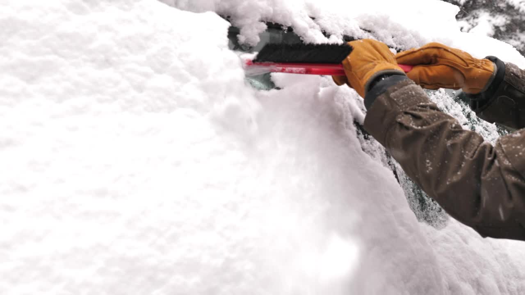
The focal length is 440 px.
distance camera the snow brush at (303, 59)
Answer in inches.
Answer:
40.0 inches
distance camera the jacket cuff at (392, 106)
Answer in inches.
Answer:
36.5 inches
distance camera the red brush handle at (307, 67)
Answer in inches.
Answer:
40.4 inches
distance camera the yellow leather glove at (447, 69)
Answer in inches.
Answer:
46.9 inches
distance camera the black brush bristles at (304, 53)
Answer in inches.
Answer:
39.5 inches
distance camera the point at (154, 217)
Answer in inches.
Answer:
30.2 inches
